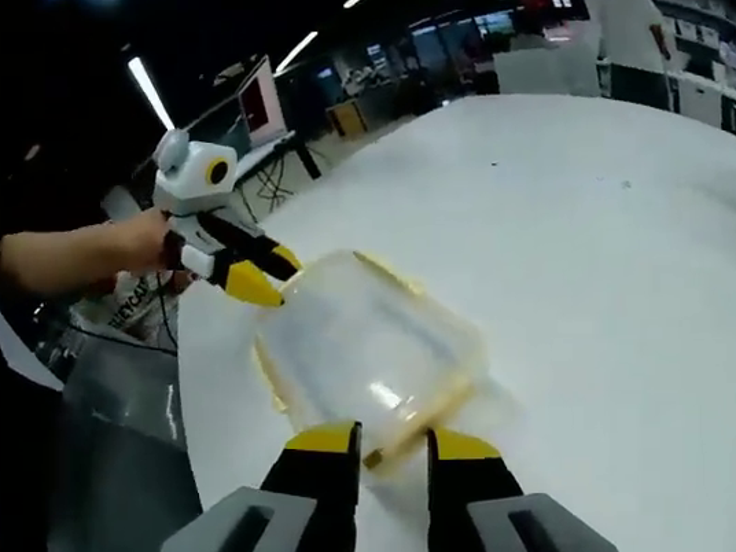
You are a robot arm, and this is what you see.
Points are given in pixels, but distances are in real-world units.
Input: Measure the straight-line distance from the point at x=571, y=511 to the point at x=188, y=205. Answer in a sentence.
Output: As the crow flies, the point at x=571, y=511 to the point at x=188, y=205 is 36 cm.
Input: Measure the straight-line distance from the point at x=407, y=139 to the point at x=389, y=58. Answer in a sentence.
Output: As the crow flies, the point at x=407, y=139 to the point at x=389, y=58 is 468 cm.
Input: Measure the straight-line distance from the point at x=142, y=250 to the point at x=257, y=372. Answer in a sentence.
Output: As the crow flies, the point at x=142, y=250 to the point at x=257, y=372 is 18 cm.
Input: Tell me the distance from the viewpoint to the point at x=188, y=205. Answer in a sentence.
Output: Seen from the camera, the point at x=188, y=205 lies at a depth of 22 cm.
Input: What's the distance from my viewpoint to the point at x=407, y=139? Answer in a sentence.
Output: The photo places the point at x=407, y=139 at a depth of 72 cm.
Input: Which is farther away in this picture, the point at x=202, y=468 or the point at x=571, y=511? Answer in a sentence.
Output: Checking the point at x=202, y=468 against the point at x=571, y=511, the farther from the camera turns out to be the point at x=202, y=468.
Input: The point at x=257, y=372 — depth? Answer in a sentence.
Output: From the viewpoint of this photo, the point at x=257, y=372 is 30 cm away.
